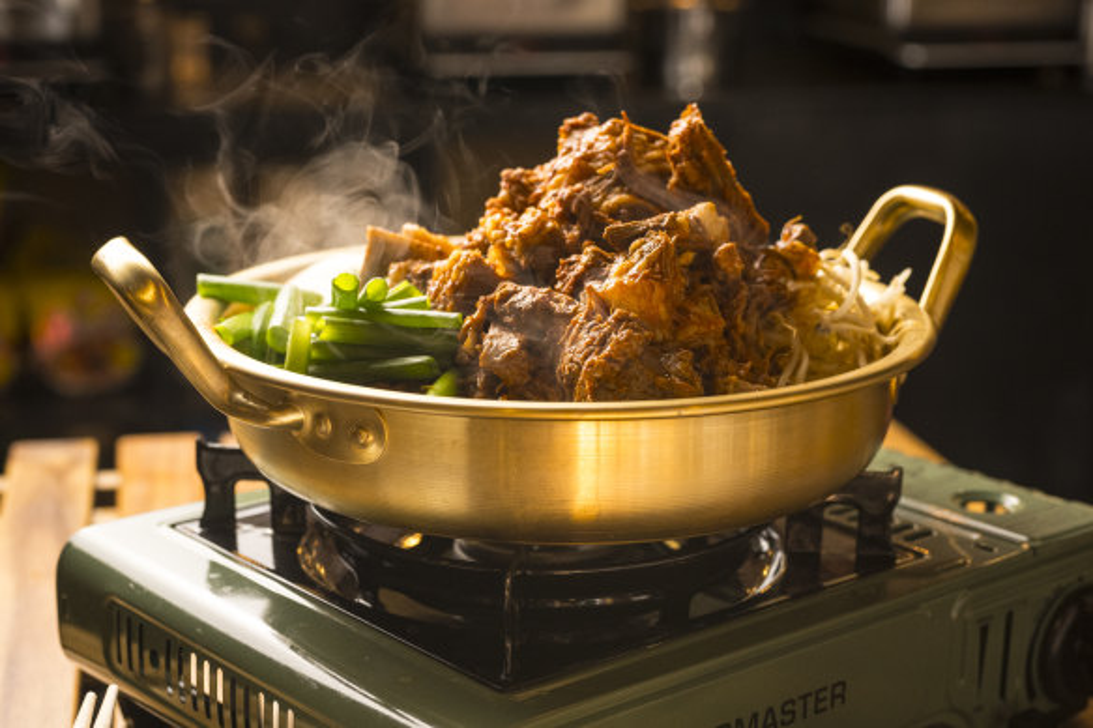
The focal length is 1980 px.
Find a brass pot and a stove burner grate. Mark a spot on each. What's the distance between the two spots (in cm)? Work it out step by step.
Brass pot: at (556, 440), depth ≈ 61.9 cm
Stove burner grate: at (541, 584), depth ≈ 68.2 cm
Difference in the image plane ≈ 5.2 cm
Depth difference = 68.2 - 61.9 = 6.3 cm
Total distance = √(difference in the image plane² + depth difference²) = √(5.2² + 6.3²) = 8.2 cm
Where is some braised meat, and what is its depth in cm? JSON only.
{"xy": [618, 274], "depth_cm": 67.6}
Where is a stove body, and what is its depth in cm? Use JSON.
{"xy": [695, 661], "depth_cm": 63.9}
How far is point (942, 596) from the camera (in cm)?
70.6
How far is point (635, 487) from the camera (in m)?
0.628
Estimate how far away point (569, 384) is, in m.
0.673
